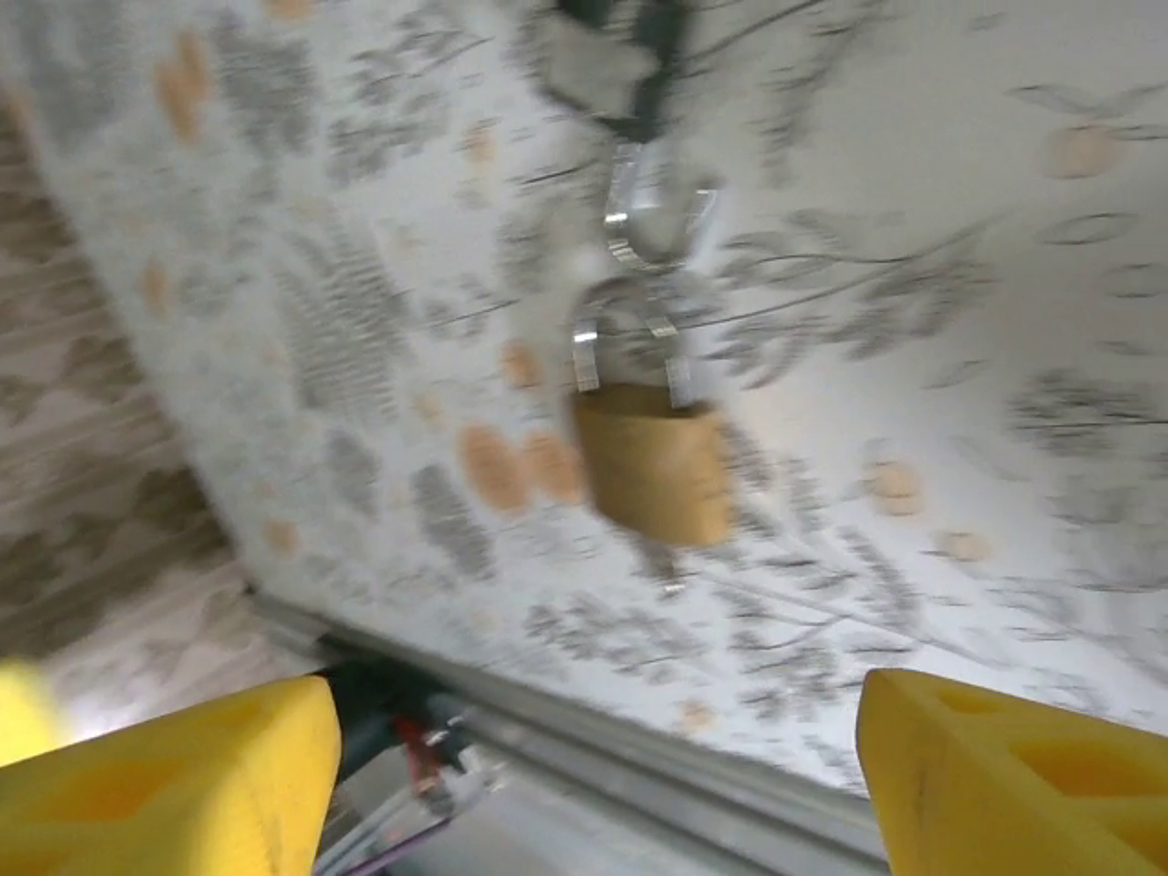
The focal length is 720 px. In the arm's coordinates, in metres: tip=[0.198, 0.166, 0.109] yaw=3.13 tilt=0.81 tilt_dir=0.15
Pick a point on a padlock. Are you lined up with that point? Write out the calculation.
Padlock: at (650, 442)
Where the gripper would land if lowered straight down: (921, 432)
Offset right in the picture ≈ -0.059 m
Offset up in the picture ≈ -0.020 m
Picture right, in the arm's axes = (cos(yaw), sin(yaw)) = (cos(3.13), sin(3.13)) = (-1.000, 0.012)
Picture up, in the arm's axes = (-sin(yaw), cos(yaw)) = (-0.012, -1.000)
Move = offset right · picture right + offset up · picture up = -0.059 · (-1.000, 0.012) + (-0.020) · (-0.012, -1.000) = (0.059, 0.019) m
Target = tip + move = (0.198, 0.166) + (0.059, 0.019) = (0.257, 0.185) m
Distance to move = √(0.059² + 0.019²) = 0.062 m
Lined up (within 0.02 m)? 0.062 ≥ 0.02, so no
